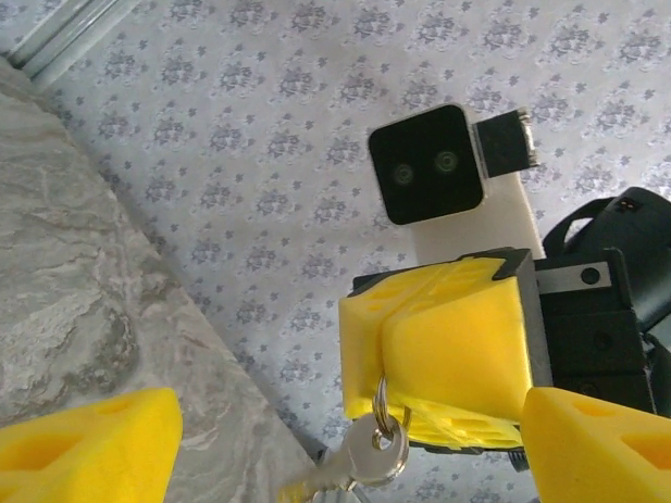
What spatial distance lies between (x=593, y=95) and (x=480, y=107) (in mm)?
148

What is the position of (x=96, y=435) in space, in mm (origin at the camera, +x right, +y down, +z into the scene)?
(-39, 30, 69)

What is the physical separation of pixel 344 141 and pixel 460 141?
1.521 feet

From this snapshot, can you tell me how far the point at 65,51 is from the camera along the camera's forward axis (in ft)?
2.04

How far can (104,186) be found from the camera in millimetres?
588

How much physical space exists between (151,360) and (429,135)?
0.42m

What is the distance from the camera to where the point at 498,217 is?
6.85 inches

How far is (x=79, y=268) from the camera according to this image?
0.46 m

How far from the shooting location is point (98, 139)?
0.65 m

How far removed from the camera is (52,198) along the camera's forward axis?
48.8cm

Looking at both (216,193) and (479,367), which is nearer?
(479,367)

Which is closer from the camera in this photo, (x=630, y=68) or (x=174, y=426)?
(x=174, y=426)

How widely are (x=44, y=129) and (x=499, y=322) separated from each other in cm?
63.2

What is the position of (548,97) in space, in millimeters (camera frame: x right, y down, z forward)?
(287, -208, 564)

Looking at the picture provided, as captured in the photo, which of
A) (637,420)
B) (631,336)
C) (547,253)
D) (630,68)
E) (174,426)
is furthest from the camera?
(630,68)

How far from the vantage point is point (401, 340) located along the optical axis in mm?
90

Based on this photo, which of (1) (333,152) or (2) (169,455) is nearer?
(2) (169,455)

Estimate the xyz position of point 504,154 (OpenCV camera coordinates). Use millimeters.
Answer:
(66, -38, 164)

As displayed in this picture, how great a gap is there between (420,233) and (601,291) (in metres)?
0.07

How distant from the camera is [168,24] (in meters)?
0.61

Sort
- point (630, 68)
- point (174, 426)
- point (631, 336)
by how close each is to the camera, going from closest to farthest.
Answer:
1. point (174, 426)
2. point (631, 336)
3. point (630, 68)

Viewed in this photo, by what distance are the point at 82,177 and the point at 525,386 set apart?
0.61 metres

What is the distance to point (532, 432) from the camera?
88 millimetres
